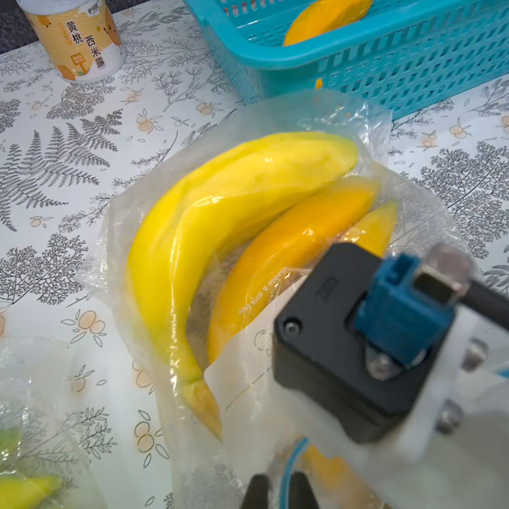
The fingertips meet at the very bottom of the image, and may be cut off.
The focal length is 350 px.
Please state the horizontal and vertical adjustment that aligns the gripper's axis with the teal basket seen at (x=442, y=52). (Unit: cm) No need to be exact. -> 12 cm to the right, then 12 cm up
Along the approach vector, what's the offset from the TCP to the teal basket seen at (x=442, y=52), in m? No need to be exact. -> 0.23 m
